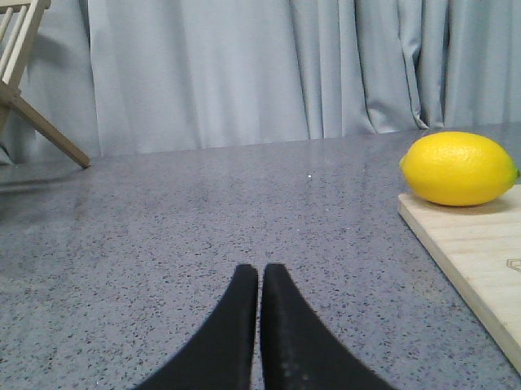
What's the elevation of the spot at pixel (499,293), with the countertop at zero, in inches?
0.7 inches
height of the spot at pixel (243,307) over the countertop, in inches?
4.7 inches
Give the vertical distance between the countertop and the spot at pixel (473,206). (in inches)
0.7 inches
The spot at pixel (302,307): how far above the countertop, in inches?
4.6 inches
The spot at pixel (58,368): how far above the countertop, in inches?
0.0 inches
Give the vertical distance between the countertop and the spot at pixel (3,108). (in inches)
4.9 inches
